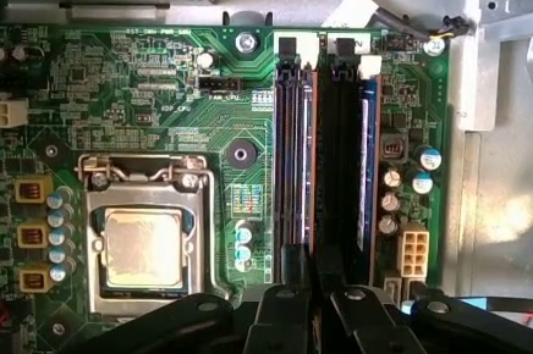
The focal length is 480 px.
How wide is the processor socket at (143, 238), for grasping purposes? No need to be exact. Write numbers in words. three centimetres
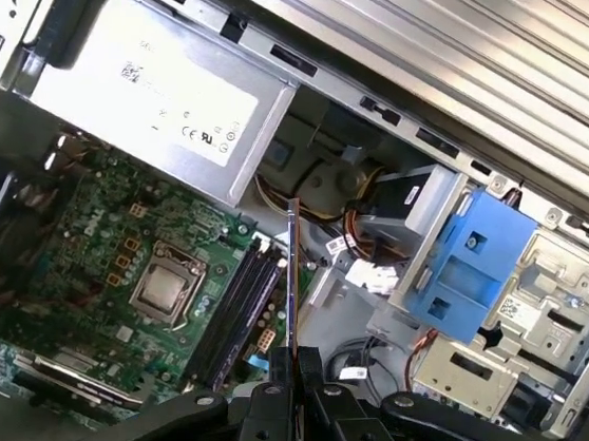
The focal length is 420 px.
How wide is the blue drive bracket at (482, 242), for grasping purposes? No need to be exact. Write numbers in words. four centimetres
